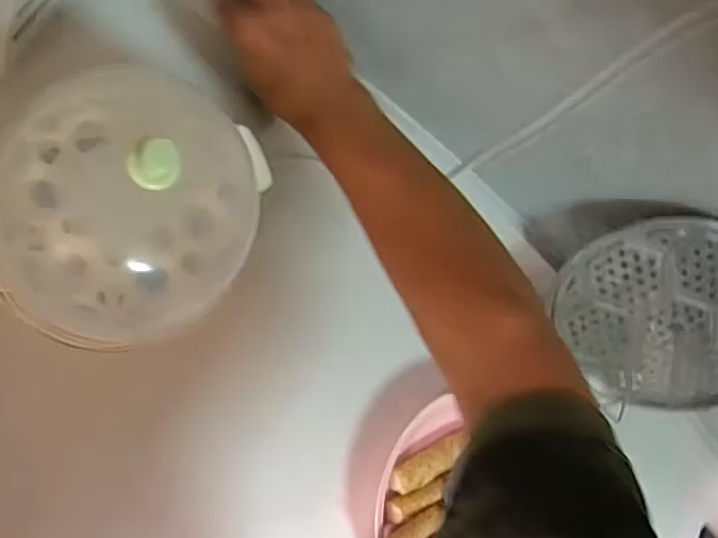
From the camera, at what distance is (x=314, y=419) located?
1.690ft

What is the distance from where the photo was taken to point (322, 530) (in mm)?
504

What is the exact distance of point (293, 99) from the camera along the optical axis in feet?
1.287

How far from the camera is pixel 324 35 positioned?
0.407m

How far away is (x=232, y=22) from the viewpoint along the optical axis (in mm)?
402

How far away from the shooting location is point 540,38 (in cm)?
41.7

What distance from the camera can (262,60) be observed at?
1.296 feet

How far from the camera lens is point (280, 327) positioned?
0.510m
